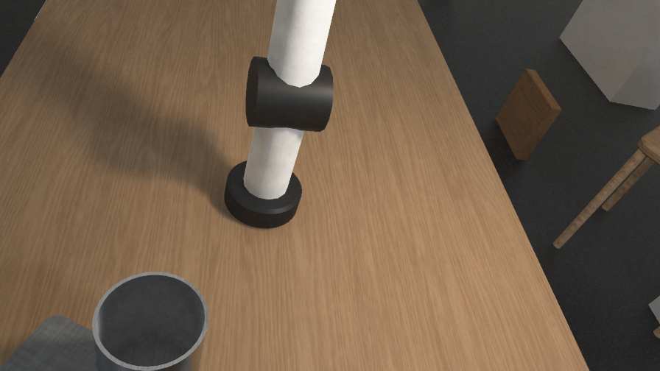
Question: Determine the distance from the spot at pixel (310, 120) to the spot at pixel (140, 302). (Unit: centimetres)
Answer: 23.5 centimeters

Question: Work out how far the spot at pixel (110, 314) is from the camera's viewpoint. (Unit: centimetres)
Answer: 41.4 centimeters

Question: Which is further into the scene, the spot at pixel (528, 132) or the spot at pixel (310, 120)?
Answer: the spot at pixel (528, 132)

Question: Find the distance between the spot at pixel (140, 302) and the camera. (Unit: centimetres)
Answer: 43.7 centimeters

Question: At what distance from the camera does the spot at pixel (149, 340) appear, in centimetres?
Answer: 48.6 centimeters

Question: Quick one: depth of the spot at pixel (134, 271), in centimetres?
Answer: 53.8 centimeters

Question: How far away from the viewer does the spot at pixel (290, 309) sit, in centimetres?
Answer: 55.5 centimeters

